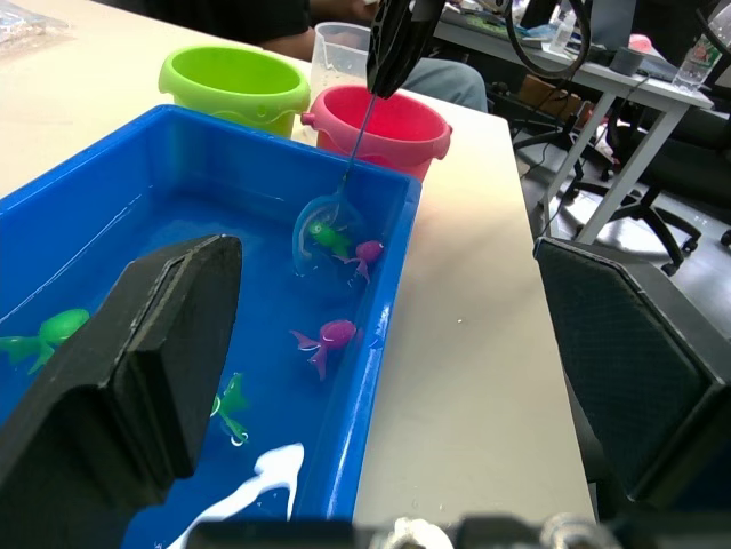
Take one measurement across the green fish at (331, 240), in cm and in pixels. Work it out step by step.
Real span: about 3.1 cm
Opposite edges: (308, 226), (346, 249)
Span in pixels = sqrt((346 - 308)^2 + (249 - 226)^2) = 44 px
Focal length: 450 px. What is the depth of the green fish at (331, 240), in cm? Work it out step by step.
Distance = focal length * real span / span in pixels = 450 * 3.1 / 44 = 31.7 cm
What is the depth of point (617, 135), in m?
1.695
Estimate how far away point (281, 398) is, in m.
0.219
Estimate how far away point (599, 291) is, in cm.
7.5
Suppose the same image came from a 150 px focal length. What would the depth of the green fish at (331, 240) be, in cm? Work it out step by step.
Distance = focal length * real span / span in pixels = 150 * 3.1 / 44 = 10.6 cm
